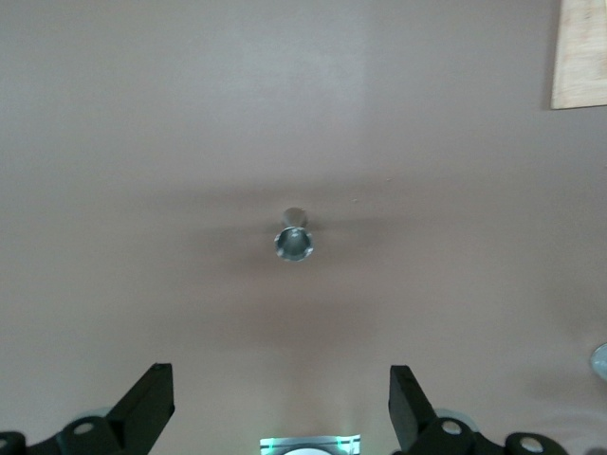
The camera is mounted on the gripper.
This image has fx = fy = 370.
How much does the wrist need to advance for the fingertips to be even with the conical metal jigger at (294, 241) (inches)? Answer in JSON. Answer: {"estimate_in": 12.8}
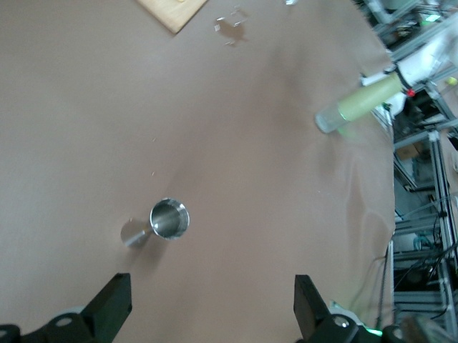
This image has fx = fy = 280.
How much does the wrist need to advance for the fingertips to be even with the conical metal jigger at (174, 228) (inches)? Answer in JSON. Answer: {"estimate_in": 6.2}
